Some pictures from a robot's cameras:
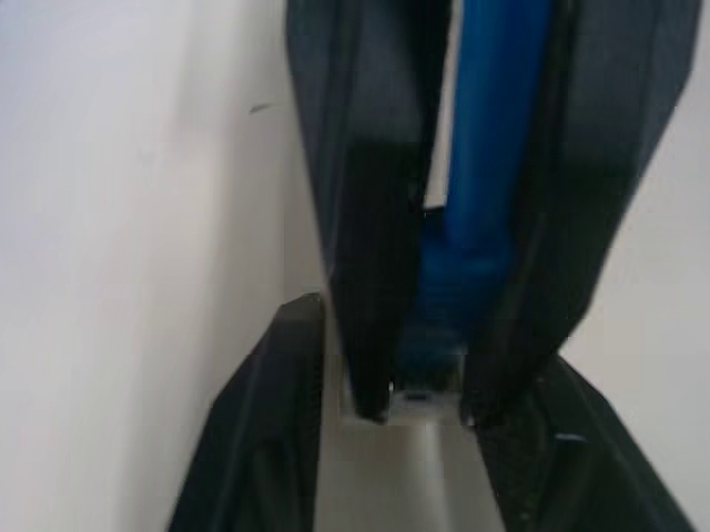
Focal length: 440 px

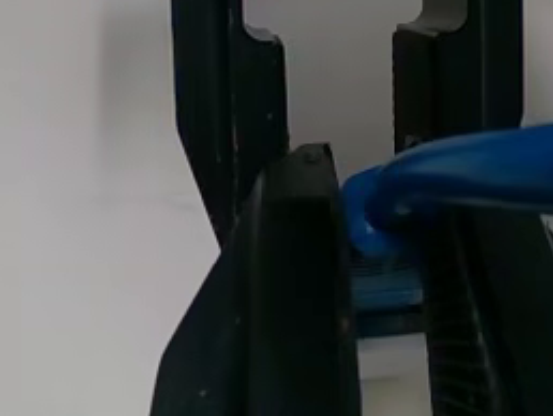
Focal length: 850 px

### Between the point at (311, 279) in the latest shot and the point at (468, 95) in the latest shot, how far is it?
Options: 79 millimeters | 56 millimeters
56 millimeters

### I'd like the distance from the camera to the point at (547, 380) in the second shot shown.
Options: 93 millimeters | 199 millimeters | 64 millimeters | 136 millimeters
64 millimeters

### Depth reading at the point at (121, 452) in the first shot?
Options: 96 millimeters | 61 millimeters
96 millimeters

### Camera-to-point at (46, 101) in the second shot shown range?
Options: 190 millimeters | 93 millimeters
190 millimeters

